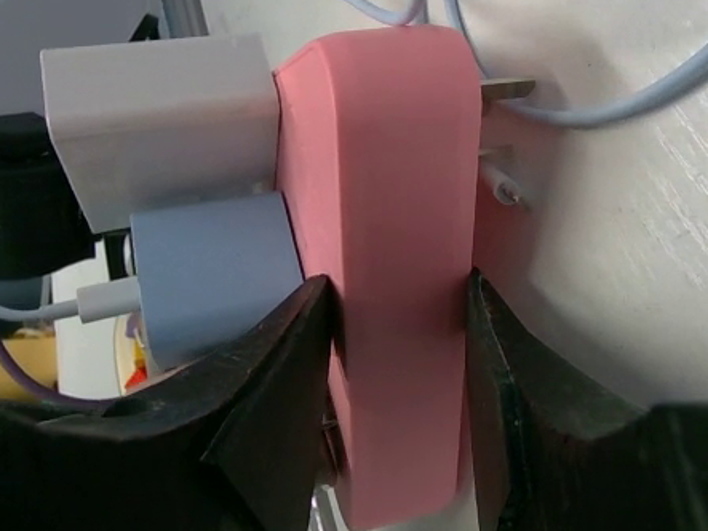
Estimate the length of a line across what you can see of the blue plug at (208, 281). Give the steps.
Real size ~ 4.2 cm
Edges: (139, 292), (299, 268)
Size in pixels = sqrt((299 - 139)**2 + (292 - 268)**2) = 162 px
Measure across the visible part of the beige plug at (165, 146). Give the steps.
Real size ~ 4.6 cm
Edges: (155, 42), (172, 205)
Size in pixels = sqrt((172 - 155)**2 + (205 - 42)**2) = 164 px
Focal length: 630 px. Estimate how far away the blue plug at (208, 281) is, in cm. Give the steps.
Depth = focal length * real size / size in pixels = 630 * 4.2 / 162 = 16.3 cm
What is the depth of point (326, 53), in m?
0.116
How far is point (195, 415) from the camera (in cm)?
6.8
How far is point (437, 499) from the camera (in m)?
0.171
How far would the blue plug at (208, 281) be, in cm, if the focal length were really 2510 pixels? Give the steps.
Depth = focal length * real size / size in pixels = 2510 * 4.2 / 162 = 65.1 cm
